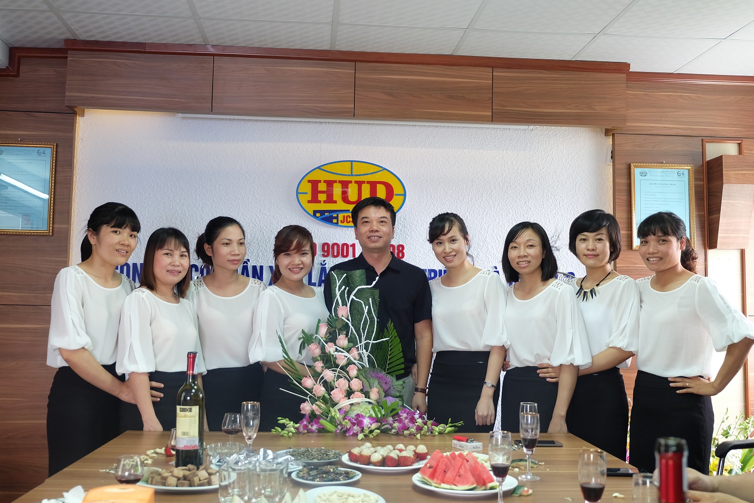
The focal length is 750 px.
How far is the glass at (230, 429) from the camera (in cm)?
235.7
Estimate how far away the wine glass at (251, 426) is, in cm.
217.2
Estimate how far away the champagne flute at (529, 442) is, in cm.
202.0
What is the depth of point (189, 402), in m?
2.00
